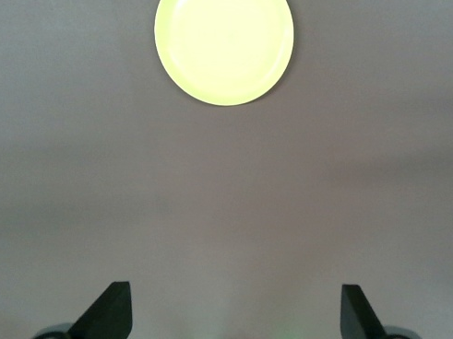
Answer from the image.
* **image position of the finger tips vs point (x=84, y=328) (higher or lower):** higher
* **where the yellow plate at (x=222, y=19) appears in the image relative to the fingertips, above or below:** above
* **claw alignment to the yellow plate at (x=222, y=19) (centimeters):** 4.0 to the left, then 21.5 up
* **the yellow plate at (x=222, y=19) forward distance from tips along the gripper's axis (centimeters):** 34.0
